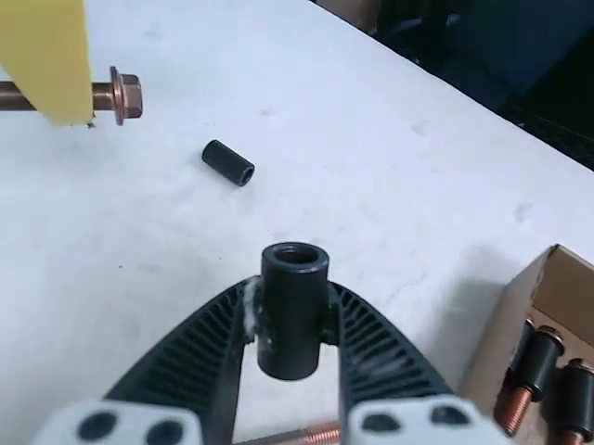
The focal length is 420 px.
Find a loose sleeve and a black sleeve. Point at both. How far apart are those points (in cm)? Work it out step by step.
Loose sleeve: pixel (229, 161), depth ≈ 28.4 cm
Black sleeve: pixel (294, 311), depth ≈ 12.0 cm
Difference across the image ≈ 8.3 cm
Depth difference = 28.4 − 12.0 = 16.4 cm
Distance = √(difference across the image² + depth difference²) = √(8.3² + 16.4²) = 18.4 cm
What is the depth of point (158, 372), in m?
0.091
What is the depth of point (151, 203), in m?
0.263
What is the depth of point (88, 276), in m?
0.224
